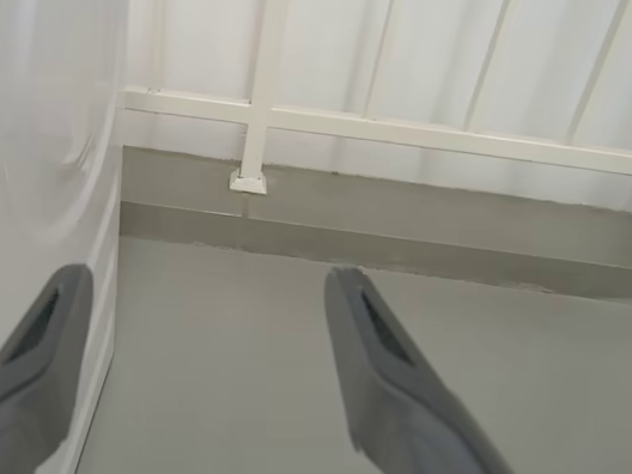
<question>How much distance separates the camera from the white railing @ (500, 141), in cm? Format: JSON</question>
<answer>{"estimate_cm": 127.7}</answer>
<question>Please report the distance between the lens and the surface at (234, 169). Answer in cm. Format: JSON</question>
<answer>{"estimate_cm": 129.1}</answer>
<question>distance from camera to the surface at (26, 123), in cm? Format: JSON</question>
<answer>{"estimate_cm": 32.8}</answer>
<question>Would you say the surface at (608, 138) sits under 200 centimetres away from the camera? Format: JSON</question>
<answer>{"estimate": true}</answer>
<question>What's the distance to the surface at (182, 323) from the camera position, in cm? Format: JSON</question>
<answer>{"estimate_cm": 92.3}</answer>
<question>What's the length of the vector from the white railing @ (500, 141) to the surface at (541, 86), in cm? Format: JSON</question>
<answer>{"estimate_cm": 16.2}</answer>
